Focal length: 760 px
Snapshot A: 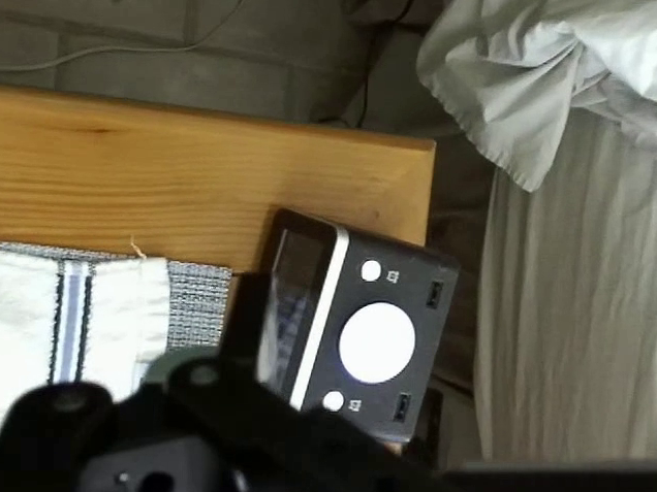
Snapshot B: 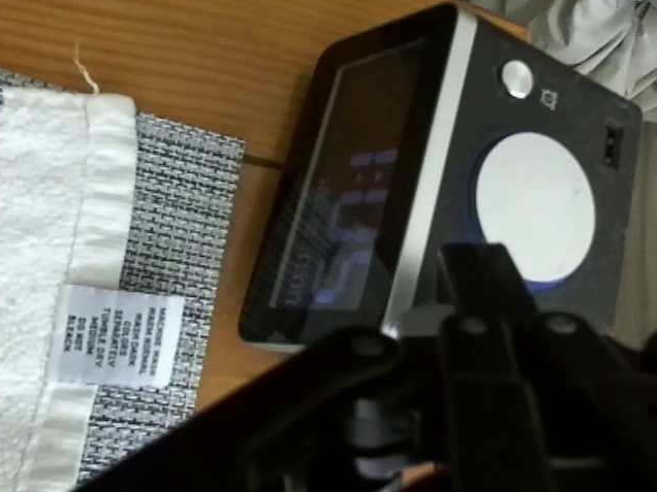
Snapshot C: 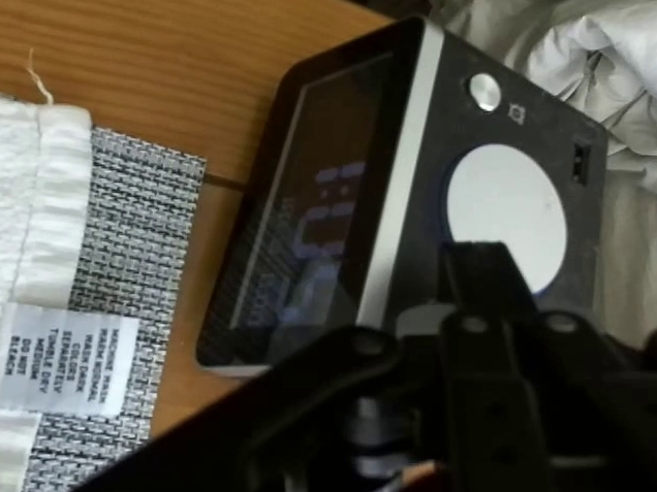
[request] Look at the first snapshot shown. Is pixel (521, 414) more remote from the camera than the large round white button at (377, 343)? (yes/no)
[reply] Yes
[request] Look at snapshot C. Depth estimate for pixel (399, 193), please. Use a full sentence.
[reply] The camera is separated from pixel (399, 193) by 0.179 meters.
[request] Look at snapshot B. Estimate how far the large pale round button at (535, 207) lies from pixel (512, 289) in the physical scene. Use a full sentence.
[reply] Measured point to point, pixel (512, 289) and the large pale round button at (535, 207) are 0.055 meters apart.
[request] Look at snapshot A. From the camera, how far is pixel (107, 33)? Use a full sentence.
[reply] As far as I can tell, pixel (107, 33) is 0.978 meters from the camera.
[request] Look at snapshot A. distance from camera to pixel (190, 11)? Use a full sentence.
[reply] Seen from the camera, pixel (190, 11) lies at a depth of 1.006 meters.
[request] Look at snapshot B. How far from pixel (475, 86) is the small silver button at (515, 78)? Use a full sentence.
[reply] The distance separating the small silver button at (515, 78) and pixel (475, 86) is roughly 0.013 meters.
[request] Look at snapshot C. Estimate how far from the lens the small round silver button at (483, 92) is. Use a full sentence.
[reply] The camera's distance to the small round silver button at (483, 92) comes out to 0.196 meters.
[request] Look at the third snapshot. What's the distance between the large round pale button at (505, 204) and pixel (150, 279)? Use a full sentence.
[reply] The large round pale button at (505, 204) and pixel (150, 279) are 0.098 meters apart.
